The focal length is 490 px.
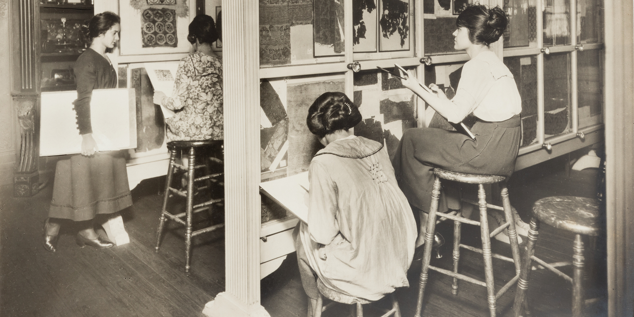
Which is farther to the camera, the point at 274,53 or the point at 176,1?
the point at 176,1

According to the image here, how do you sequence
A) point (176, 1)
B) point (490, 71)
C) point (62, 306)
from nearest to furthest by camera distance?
point (490, 71) → point (62, 306) → point (176, 1)

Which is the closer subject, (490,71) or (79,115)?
(490,71)

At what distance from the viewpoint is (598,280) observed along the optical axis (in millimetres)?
1729

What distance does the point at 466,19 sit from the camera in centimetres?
202

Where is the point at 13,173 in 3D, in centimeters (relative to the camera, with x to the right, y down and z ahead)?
(-157, 8, 254)

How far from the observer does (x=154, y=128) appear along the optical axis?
451cm

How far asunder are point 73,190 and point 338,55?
1.85 meters

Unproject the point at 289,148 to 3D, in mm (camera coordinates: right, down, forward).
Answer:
(-131, -48, 2340)

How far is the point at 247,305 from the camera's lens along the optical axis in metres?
2.36

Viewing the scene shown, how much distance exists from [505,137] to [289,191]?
0.96 metres

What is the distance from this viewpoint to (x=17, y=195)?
2611 millimetres

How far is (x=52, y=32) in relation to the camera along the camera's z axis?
8.79 ft

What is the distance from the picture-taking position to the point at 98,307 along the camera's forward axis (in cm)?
261

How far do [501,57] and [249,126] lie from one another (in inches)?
53.0

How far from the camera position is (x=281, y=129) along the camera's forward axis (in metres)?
2.29

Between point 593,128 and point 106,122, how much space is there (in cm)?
248

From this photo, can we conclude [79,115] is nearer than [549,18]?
No

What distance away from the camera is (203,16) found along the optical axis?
3.45m

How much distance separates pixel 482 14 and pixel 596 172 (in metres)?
0.75

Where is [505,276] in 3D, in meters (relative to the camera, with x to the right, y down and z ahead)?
(0.95, 0.59, 2.48)

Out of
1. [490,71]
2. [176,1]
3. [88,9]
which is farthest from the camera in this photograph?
[176,1]

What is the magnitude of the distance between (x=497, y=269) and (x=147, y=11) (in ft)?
11.3
